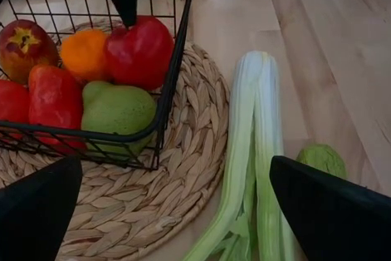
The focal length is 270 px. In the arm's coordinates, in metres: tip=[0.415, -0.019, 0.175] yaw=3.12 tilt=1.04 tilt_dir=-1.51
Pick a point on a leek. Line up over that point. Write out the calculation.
Leek: at (254, 129)
Spot straight below the gripper: (193, 257)
Offset right in the picture ≈ 0.073 m
Offset up in the picture ≈ 0.116 m
Picture right, in the arm's axes = (cos(yaw), sin(yaw)) = (cos(3.12), sin(3.12)) = (-1.000, 0.022)
Picture up, in the arm's axes = (-sin(yaw), cos(yaw)) = (-0.022, -1.000)
Move = offset right · picture right + offset up · picture up = 0.073 · (-1.000, 0.022) + 0.116 · (-0.022, -1.000) = (-0.076, -0.114) m
Target = tip + move = (0.415, -0.019) + (-0.076, -0.114) = (0.339, -0.133) m
Length of the move = √((-0.076)² + (-0.114)²) = 0.137 m
Lined up before moving (within 0.02 m)? 0.137 ≥ 0.02, so no
